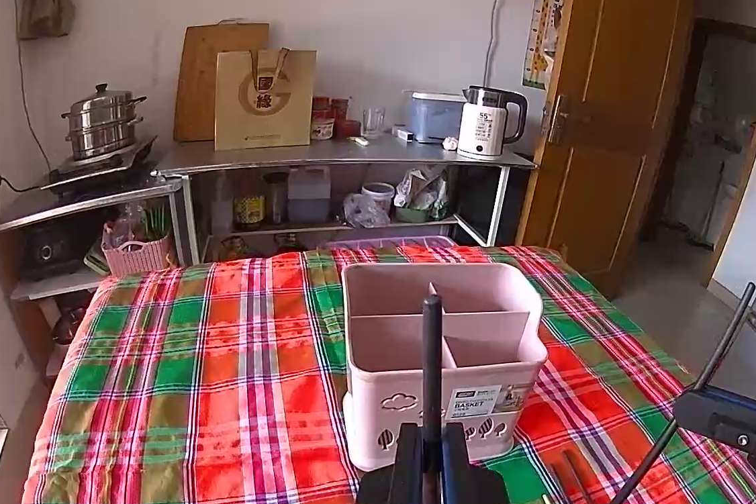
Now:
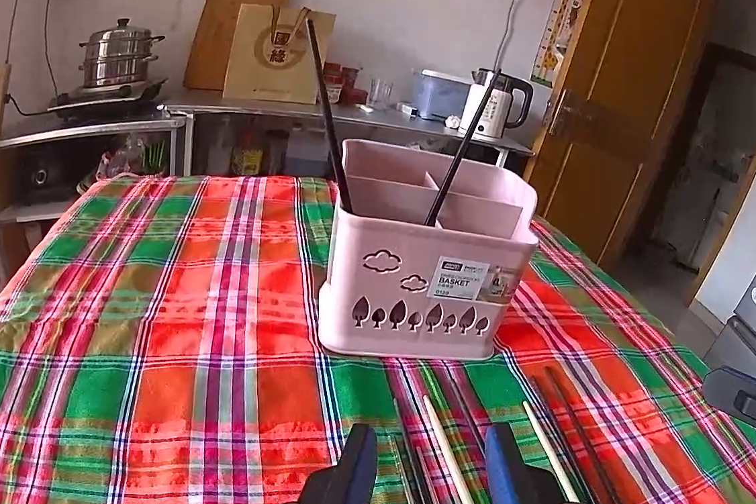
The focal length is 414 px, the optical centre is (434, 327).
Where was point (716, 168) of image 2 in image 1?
[719, 142]
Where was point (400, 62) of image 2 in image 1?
[389, 84]
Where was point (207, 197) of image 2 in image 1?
[217, 295]
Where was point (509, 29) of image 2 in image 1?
[494, 36]
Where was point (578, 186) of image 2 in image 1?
[584, 190]
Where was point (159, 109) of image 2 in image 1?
[153, 174]
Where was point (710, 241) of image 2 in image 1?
[722, 217]
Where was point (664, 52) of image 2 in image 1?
[653, 39]
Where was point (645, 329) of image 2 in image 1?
[660, 377]
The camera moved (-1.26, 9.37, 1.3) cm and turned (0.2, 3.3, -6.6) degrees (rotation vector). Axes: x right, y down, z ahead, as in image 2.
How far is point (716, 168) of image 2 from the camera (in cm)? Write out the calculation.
Match in image 1: (719, 142)
Lens distortion: too large to triangulate
Depth ≈ 299.8 cm
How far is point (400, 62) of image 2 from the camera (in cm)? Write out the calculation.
Match in image 1: (389, 84)
Lens distortion: too large to triangulate
Depth ≈ 136.0 cm
